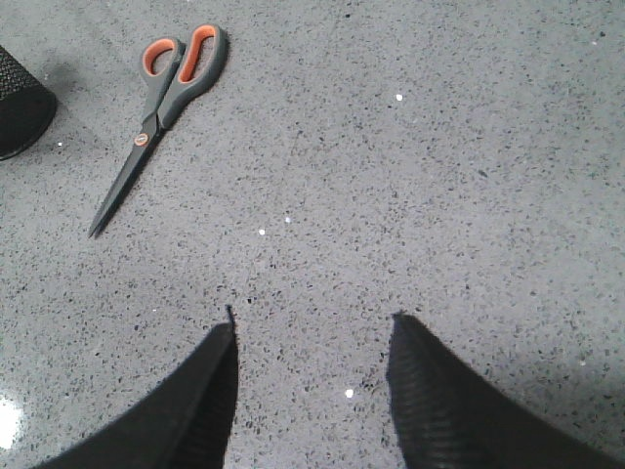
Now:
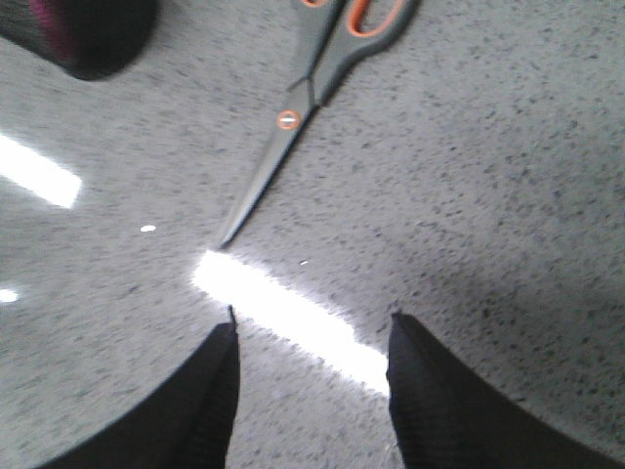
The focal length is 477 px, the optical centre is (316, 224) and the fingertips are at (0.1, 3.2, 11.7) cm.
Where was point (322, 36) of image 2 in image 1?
[163, 90]
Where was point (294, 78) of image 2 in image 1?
[146, 115]
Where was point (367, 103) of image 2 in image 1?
[197, 121]
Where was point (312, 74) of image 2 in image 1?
[157, 110]
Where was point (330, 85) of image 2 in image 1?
[170, 115]
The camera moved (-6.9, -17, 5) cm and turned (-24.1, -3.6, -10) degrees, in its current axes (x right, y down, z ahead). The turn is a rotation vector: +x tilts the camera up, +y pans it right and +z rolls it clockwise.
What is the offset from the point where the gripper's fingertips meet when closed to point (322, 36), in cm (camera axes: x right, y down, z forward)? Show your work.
Same point in image 1: (163, 90)
Lens distortion: small
Without the rotation = (163, 90) rotated by (24.1, 3.6, 10) degrees = (212, -198)
Parallax in y = -198 - 36 = -234 px
Pixels from centre = -198 - 224 = -422 px
Depth = (focal length * move down - pixels from centre * move ahead) / parallax = (477 * (-17) - (-422) * 5) / (-234) = (-8109 - (-2110)) / (-234) = -5999 / (-234) = 25.6 cm
Right of the camera = (x - centre x) * depth / focal length = (322 - 316) * 25.6 / 477 = 0.3 cm
Down from the camera = (y - centre y) * depth / focal length = (36 - 224) * 25.6 / 477 = -10.1 cm
From the fingertips = (right, down, depth) - fingertips = (0.3, -10.1, 25.6) - (0.1, 3.2, 11.7) = (0.2, -13.3, 13.9) cm
If I closed now, would that point be between the fingertips? no
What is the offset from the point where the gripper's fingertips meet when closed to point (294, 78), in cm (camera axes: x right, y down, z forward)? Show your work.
Same point in image 1: (146, 115)
Lens distortion: small
Without the rotation = (146, 115) rotated by (24.1, 3.6, 10) degrees = (190, -163)
Parallax in y = -163 - 78 = -241 px
Pixels from centre = -163 - 224 = -387 px
Depth = (focal length * move down - pixels from centre * move ahead) / parallax = (477 * (-17) - (-387) * 5) / (-241) = (-8109 - (-1935)) / (-241) = -6174 / (-241) = 25.6 cm
Right of the camera = (x - centre x) * depth / focal length = (294 - 316) * 25.6 / 477 = -1.2 cm
Down from the camera = (y - centre y) * depth / focal length = (78 - 224) * 25.6 / 477 = -7.8 cm
From the fingertips = (right, down, depth) - fingertips = (-1.2, -7.8, 25.6) - (0.1, 3.2, 11.7) = (-1.3, -11.0, 13.9) cm
If I closed now, would that point be between the fingertips? no
